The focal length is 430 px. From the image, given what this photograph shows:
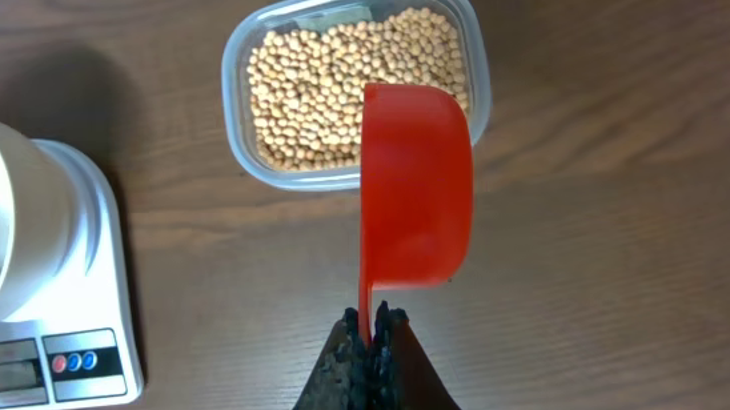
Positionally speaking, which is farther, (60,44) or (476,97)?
(60,44)

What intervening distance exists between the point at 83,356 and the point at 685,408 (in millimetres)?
433

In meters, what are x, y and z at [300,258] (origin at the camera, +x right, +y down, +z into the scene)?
(-0.049, 0.041, 0.330)

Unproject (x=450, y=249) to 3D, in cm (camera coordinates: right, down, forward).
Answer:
(2.0, 1.0, 10.0)

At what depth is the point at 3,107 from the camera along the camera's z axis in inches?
14.93

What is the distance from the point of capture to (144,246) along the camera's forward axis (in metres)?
0.35

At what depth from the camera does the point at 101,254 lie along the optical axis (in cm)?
33.4

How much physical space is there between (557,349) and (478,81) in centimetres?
18.9

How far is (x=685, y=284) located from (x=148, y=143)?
1.344ft

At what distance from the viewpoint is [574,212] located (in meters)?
0.30

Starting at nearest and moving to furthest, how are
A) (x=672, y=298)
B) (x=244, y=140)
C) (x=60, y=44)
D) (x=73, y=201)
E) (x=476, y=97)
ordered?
1. (x=476, y=97)
2. (x=244, y=140)
3. (x=672, y=298)
4. (x=73, y=201)
5. (x=60, y=44)

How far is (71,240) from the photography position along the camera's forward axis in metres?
0.32

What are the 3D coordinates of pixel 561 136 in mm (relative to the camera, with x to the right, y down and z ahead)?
(137, -48, 301)

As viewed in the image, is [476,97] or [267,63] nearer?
[476,97]

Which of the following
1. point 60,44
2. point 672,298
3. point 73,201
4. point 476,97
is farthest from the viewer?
point 60,44

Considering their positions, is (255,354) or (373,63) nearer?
(373,63)

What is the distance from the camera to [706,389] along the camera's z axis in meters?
0.28

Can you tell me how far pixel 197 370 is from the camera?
1.120ft

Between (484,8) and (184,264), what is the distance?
0.30 m

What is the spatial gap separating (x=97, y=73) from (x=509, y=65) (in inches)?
13.33

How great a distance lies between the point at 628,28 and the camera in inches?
11.62

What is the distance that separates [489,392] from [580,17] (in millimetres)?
270

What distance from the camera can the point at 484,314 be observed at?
1.006 feet
